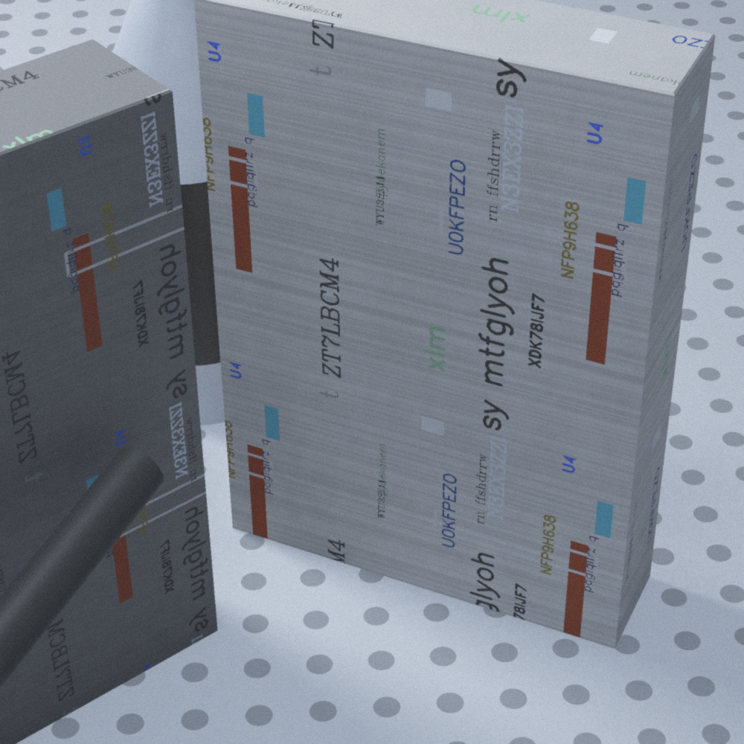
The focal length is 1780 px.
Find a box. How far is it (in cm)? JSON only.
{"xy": [453, 287], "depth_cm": 74.1}
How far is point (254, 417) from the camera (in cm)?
83.6
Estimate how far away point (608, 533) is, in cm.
78.2
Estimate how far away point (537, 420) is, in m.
0.763
